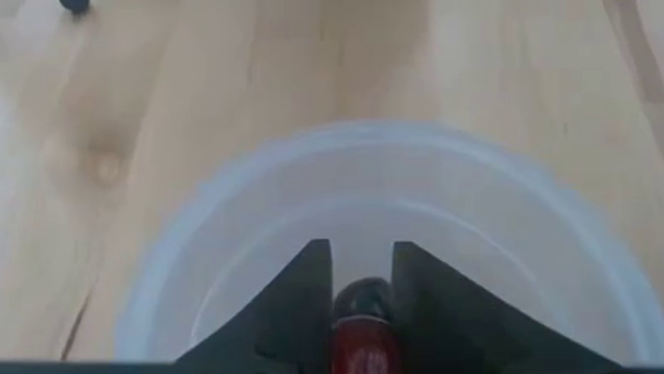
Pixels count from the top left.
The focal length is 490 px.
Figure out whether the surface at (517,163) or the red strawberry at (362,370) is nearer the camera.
red strawberry at (362,370)
